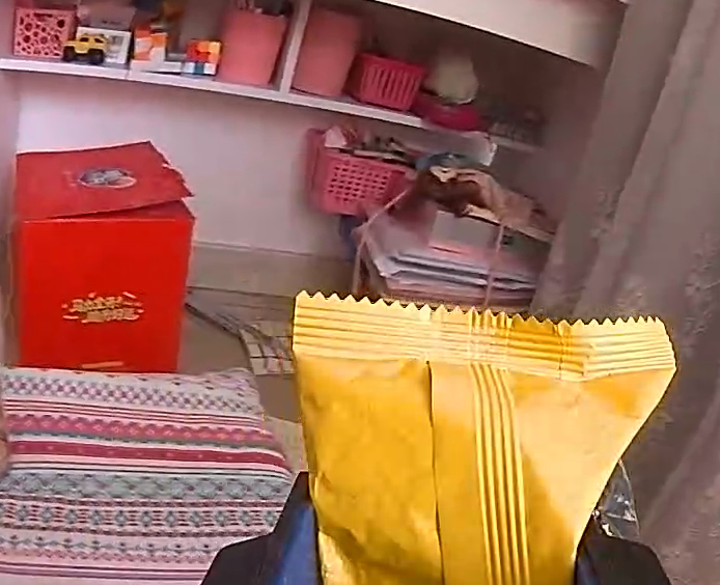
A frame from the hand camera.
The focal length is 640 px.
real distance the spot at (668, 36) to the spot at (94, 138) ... 0.972 m
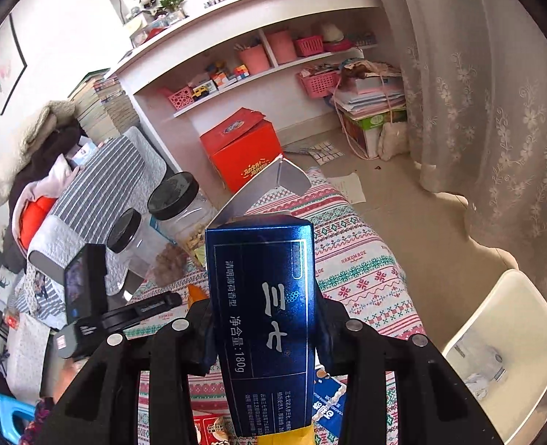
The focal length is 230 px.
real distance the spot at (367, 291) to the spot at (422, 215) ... 0.488 m
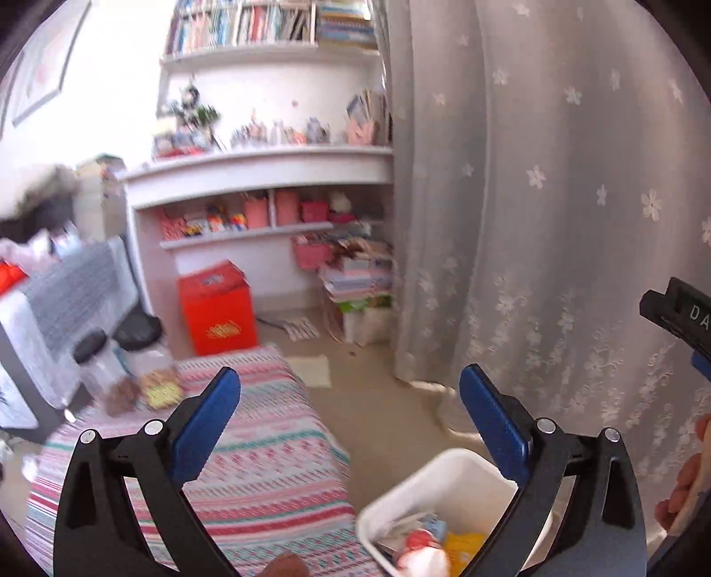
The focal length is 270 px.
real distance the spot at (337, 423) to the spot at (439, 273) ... 0.504 m
